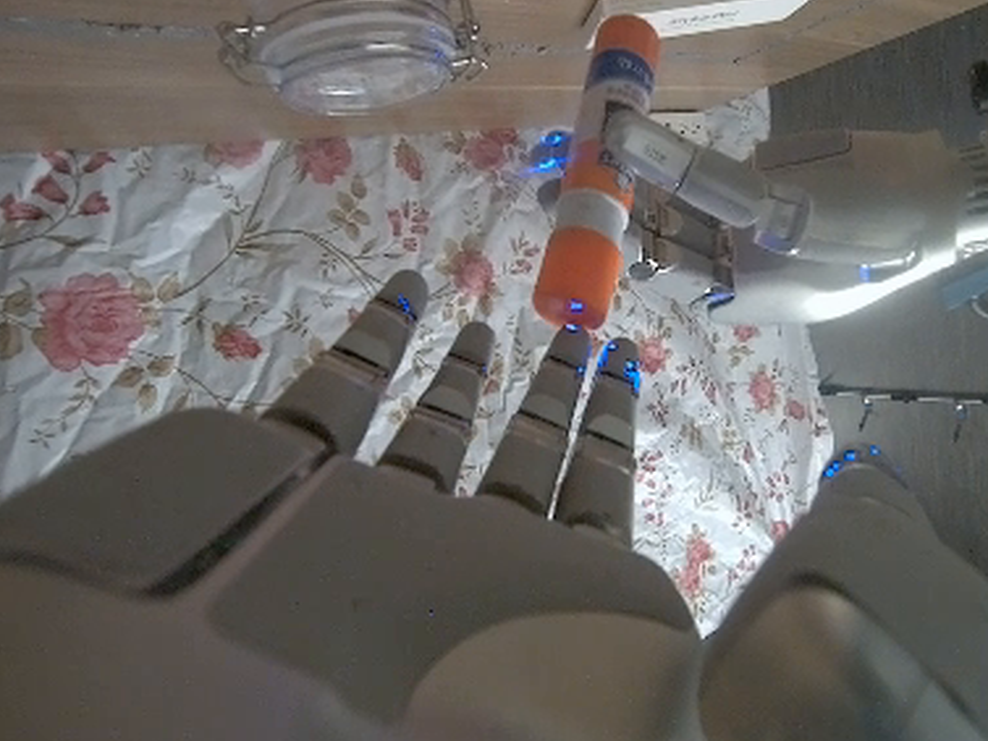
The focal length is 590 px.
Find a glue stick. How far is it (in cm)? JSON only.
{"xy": [580, 271], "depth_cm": 18.9}
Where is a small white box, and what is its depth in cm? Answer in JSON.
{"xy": [745, 1], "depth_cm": 45.7}
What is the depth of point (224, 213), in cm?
60.0
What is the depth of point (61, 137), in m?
0.486
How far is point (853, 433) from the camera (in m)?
2.198
